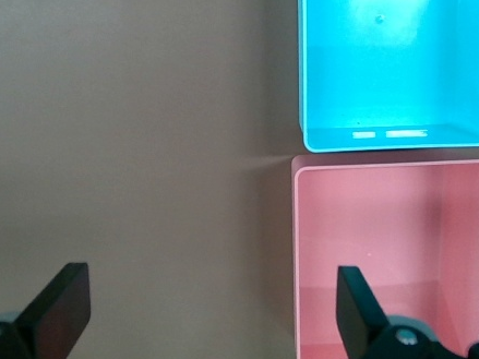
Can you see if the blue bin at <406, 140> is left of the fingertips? No.
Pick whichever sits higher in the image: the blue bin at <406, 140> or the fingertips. The blue bin at <406, 140>.
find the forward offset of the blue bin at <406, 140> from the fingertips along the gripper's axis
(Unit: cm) 36.1 centimetres.
